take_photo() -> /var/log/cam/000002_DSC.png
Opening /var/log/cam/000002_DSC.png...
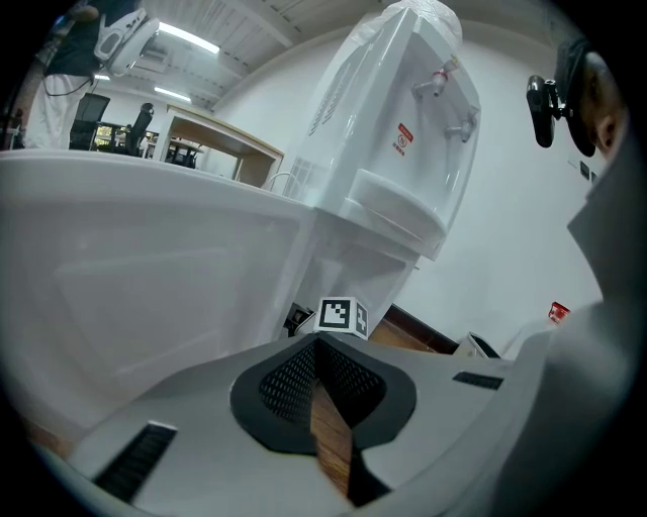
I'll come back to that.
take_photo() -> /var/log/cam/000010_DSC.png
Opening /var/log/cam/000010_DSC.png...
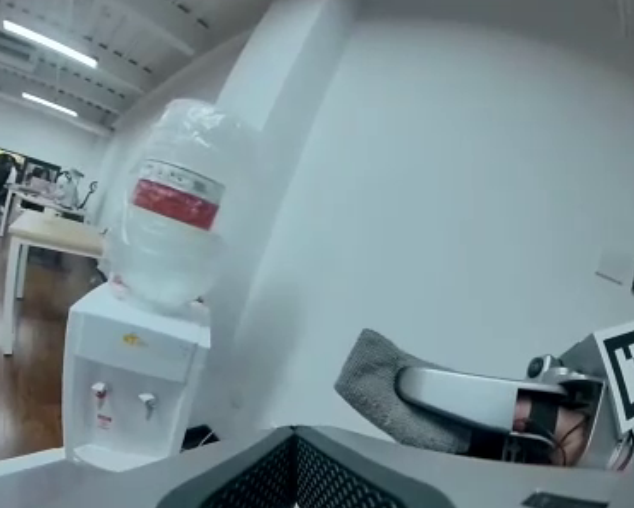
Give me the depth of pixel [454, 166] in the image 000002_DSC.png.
0.234m
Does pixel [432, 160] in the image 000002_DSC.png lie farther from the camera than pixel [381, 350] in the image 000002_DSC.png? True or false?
True
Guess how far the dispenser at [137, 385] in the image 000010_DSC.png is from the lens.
0.419m
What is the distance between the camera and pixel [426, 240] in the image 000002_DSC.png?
0.243m
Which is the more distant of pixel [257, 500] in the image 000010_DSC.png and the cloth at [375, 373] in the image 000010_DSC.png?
The cloth at [375, 373] in the image 000010_DSC.png
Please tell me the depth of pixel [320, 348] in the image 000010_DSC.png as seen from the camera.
0.886m
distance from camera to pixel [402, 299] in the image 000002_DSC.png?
0.778m
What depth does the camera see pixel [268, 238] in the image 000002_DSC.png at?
0.128m
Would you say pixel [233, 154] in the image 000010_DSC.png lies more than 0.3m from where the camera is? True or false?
True
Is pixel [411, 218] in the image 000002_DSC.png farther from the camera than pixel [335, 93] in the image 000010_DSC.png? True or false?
False
